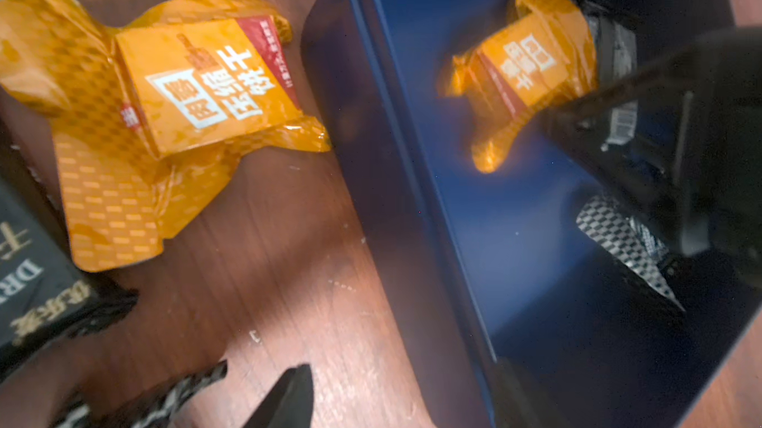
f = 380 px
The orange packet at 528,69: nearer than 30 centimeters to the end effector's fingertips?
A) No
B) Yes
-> B
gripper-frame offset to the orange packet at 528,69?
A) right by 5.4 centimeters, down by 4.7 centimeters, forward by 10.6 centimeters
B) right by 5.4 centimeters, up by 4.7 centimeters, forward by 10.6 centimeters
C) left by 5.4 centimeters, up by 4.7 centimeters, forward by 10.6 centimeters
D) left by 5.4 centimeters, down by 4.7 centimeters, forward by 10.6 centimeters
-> B
